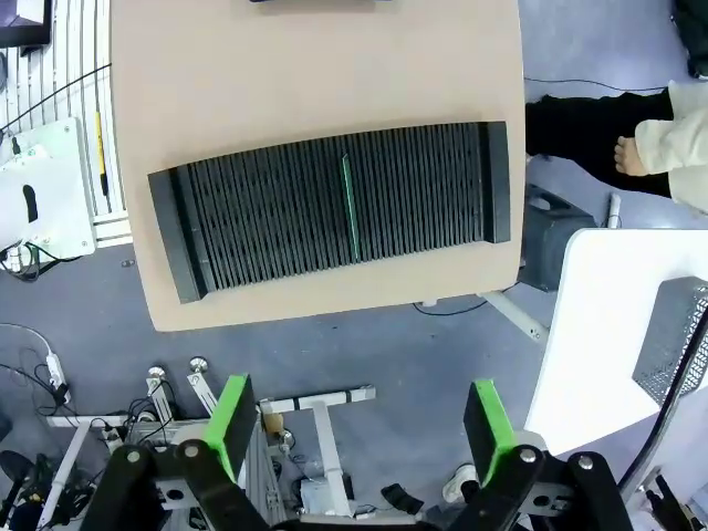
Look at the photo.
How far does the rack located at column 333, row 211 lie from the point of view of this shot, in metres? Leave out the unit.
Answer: 0.526
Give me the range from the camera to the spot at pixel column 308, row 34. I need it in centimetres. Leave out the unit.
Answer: 45.7
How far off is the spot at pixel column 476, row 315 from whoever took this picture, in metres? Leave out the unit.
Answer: 1.754
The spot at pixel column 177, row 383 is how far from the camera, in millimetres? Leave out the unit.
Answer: 1556
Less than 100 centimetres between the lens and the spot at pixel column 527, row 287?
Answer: No.
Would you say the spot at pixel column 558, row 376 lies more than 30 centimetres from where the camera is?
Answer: Yes.
